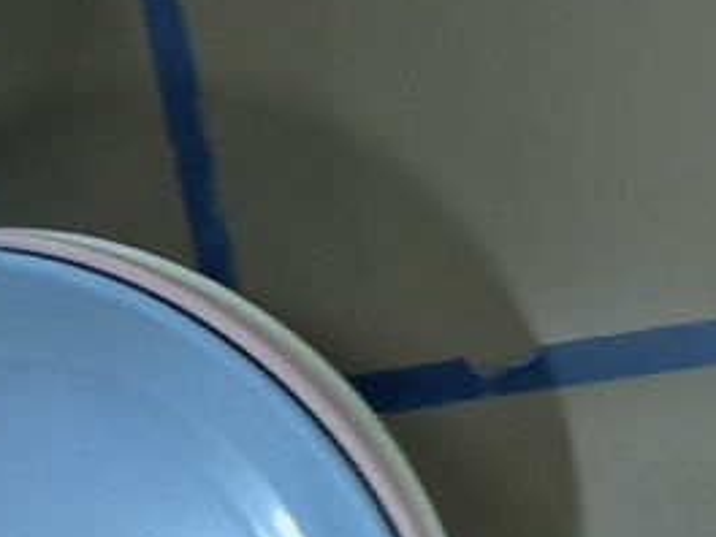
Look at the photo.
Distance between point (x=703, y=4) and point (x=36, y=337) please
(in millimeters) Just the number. 162
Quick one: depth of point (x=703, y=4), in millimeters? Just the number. 246
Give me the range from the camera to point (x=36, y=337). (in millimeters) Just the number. 292
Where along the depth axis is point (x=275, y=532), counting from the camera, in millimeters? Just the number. 295
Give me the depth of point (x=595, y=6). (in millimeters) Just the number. 254
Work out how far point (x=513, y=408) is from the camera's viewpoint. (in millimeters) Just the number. 277
